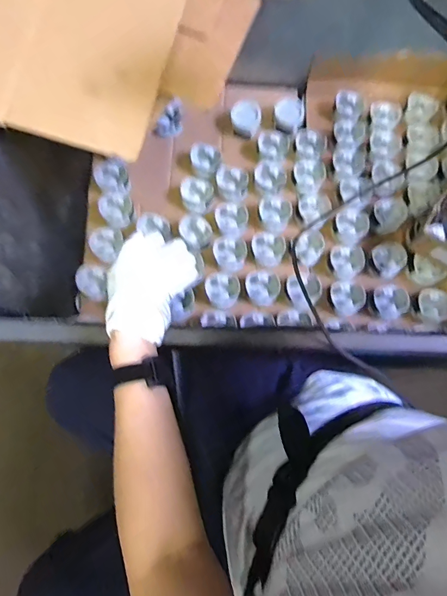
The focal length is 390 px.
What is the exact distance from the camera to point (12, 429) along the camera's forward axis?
3.719 feet

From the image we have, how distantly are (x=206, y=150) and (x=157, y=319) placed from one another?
0.62 meters

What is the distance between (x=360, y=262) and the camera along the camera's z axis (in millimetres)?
875

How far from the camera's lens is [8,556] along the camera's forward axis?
104.4cm

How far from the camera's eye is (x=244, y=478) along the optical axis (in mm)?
433

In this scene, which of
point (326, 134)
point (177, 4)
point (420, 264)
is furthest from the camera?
point (326, 134)

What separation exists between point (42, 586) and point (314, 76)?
1265mm

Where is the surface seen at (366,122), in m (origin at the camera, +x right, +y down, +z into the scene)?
(0.356, -0.437, 0.965)

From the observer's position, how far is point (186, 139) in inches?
38.80

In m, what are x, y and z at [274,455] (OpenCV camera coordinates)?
(0.055, 0.171, 0.418)

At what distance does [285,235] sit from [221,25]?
42.7 cm

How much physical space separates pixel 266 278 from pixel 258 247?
76 mm

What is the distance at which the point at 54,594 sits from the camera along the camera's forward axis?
689 mm

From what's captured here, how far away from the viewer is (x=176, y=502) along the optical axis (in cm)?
35.9

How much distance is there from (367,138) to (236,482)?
0.86 m

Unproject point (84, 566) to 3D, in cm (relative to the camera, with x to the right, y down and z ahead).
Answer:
(-27.1, 52.3, 75.3)

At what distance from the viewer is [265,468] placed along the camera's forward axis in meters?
0.42

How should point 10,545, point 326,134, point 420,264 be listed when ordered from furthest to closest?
point 10,545
point 326,134
point 420,264

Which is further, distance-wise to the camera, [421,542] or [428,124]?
[428,124]

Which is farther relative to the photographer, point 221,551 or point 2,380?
point 2,380

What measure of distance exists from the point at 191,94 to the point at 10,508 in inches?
45.55

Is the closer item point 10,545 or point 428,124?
point 428,124

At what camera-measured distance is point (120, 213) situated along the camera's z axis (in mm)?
906
